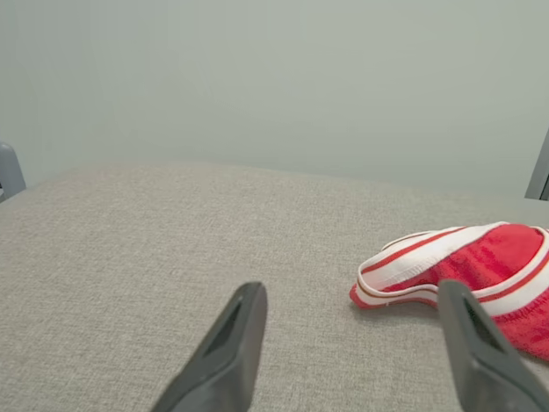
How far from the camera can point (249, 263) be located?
308 millimetres

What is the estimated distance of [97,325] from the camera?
261 mm

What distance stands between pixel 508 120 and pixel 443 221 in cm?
41.0

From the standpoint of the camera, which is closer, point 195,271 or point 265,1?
point 195,271

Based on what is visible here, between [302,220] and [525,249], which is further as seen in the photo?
[302,220]

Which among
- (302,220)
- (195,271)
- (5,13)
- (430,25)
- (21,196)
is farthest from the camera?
(5,13)

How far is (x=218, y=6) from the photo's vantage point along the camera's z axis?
0.699m

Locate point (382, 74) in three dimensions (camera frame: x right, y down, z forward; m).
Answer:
(0.169, -0.207, 0.684)

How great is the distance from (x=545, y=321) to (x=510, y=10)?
0.561m

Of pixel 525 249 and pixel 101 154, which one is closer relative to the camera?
pixel 525 249

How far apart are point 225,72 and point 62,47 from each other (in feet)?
0.871

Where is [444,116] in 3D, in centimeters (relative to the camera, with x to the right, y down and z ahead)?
(27.6, -14.7, 68.8)

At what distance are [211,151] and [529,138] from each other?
0.545 m

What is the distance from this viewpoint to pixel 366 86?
69.7 cm

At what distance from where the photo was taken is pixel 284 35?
695mm

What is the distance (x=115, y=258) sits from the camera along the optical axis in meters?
0.320

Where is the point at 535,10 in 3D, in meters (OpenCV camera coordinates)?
(0.377, -0.289, 0.592)

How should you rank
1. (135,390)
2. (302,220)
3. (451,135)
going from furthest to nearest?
(451,135) > (302,220) > (135,390)

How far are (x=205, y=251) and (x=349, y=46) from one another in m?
0.479

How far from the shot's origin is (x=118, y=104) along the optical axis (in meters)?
0.811

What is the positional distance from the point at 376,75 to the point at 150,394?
1.956 ft

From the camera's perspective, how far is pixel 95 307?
0.904ft

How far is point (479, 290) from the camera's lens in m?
0.223
